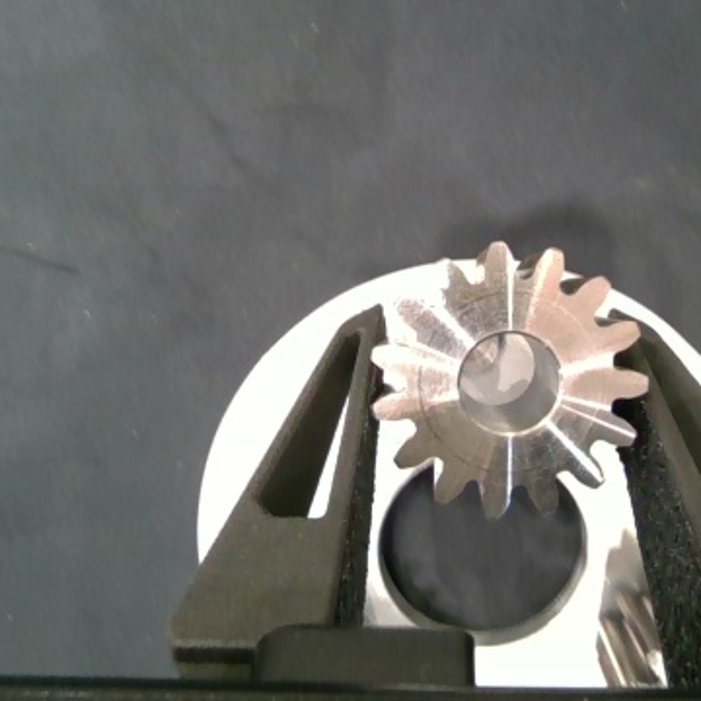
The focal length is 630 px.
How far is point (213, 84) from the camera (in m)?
0.148
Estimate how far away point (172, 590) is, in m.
0.162
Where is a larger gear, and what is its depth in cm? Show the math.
Position in the image: (481, 400)
Edges: (439, 461), (598, 277)
Apparent size = √((598 − 439)² + (461 − 277)²) = 243 px
Physical size ≈ 3.8 cm
Depth = focal length × physical size ÷ apparent size = 630 × 3.8 ÷ 243 = 9.9 cm
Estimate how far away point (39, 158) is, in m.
0.151
